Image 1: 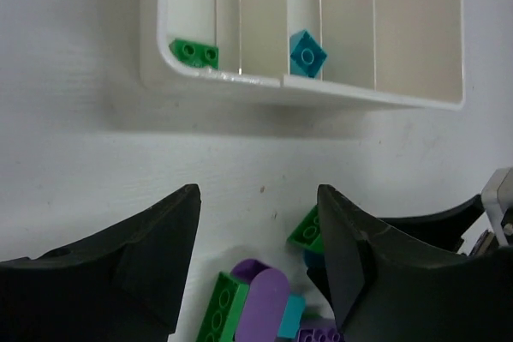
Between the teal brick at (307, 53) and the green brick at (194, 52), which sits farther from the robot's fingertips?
the teal brick
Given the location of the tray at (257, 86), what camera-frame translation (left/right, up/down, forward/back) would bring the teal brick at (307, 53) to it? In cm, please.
left: 3.6 cm, down: 4.7 cm and back: 9.6 cm
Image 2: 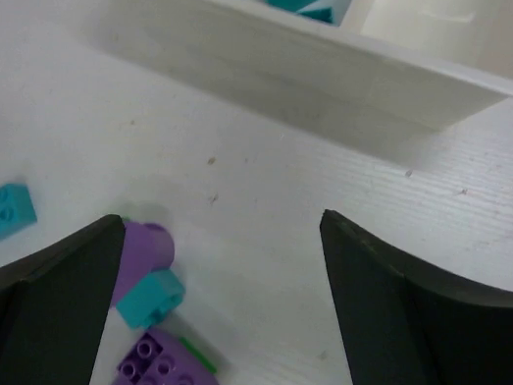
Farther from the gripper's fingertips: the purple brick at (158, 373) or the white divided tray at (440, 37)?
the white divided tray
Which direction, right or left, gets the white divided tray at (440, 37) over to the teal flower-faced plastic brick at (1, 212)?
left
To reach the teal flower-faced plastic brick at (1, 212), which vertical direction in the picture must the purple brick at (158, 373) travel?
up
